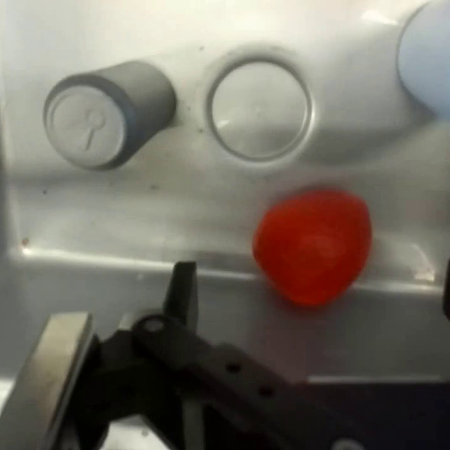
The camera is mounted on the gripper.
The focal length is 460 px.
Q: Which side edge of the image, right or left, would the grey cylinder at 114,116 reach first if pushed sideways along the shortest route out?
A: left
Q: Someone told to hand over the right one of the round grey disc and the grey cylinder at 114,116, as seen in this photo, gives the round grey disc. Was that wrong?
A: no
